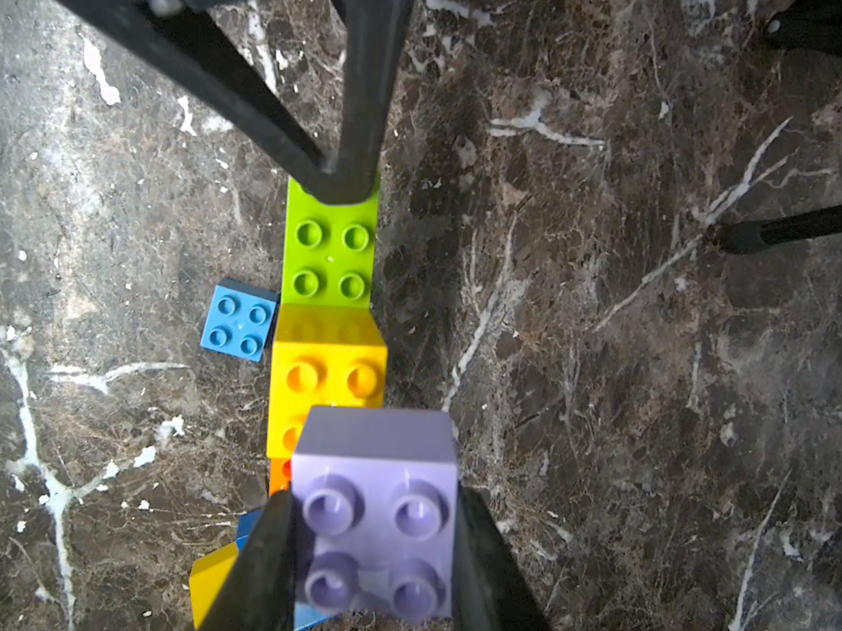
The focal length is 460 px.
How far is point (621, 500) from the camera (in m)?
0.31
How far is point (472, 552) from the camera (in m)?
0.07
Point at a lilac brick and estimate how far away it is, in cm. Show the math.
Location: (374, 465)
Edge pixels: (301, 508), (454, 517)
Apparent span = sqrt((454 - 301)**2 + (517 - 508)**2) = 153 px
True span ~ 2.8 cm
Distance from the camera = focal length * true span / apparent span = 460 * 2.8 / 153 = 8.4 cm
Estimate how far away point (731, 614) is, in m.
0.34
